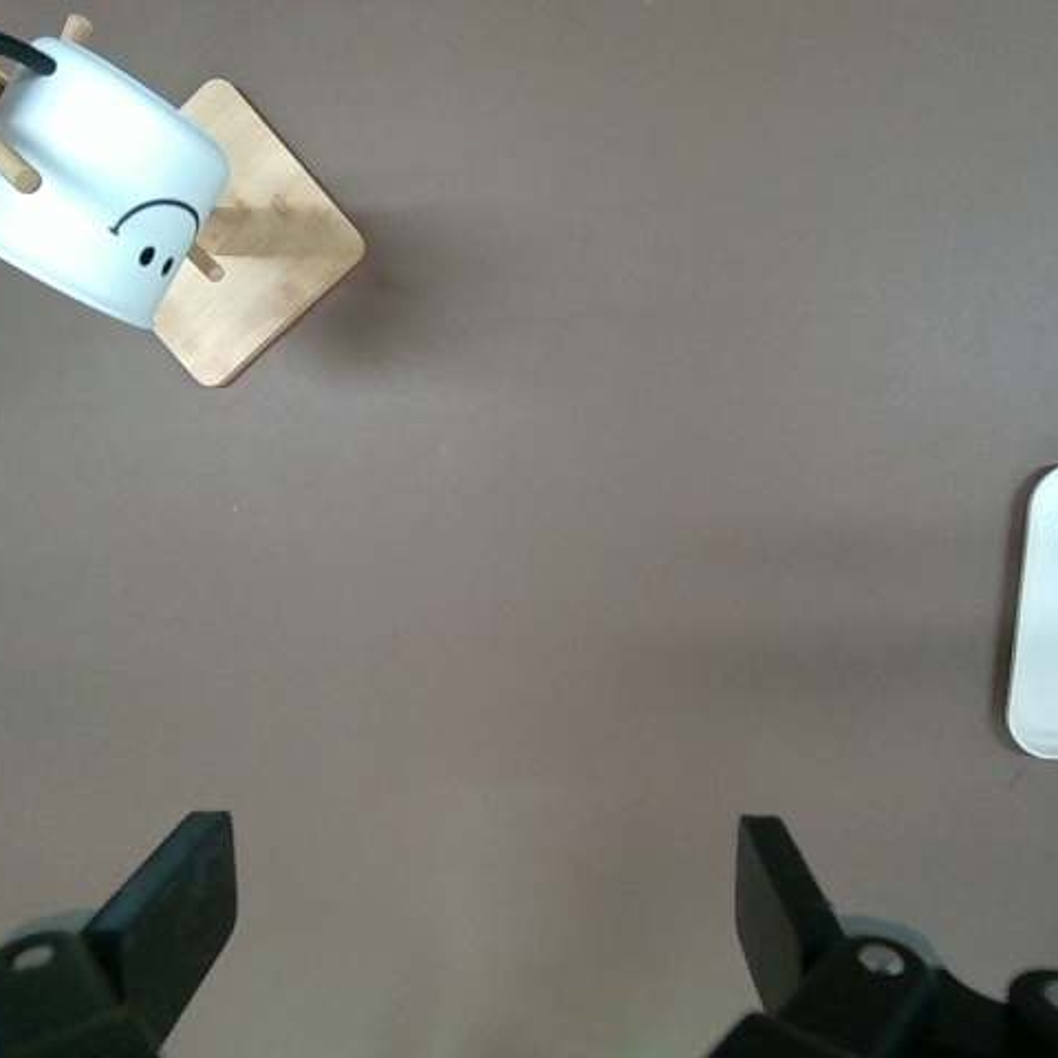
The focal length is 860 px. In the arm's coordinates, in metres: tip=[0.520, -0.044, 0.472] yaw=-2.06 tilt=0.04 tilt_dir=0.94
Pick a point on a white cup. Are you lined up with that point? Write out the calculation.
White cup: pixel (133, 175)
Spot straight below the gripper: (555, 568)
Error right in the picture ≈ -0.157 m
Error up in the picture ≈ 0.197 m
Picture right, in the arm's axes = (cos(yaw), sin(yaw)) = (cos(-2.06), sin(-2.06)) = (-0.470, -0.883)
Picture up, in the arm's axes = (-sin(yaw), cos(yaw)) = (0.883, -0.470)
Move = error right × picture right + error up × picture up = -0.157 × (-0.470, -0.883) + 0.197 × (0.883, -0.470) = (0.248, 0.046) m
New position = tip + move = (0.520, -0.044) + (0.248, 0.046) = (0.768, 0.002) m
Distance to move = √(0.248² + 0.046²) = 0.252 m
Lined up (within 0.02 m)? 0.252 ≥ 0.02, so no
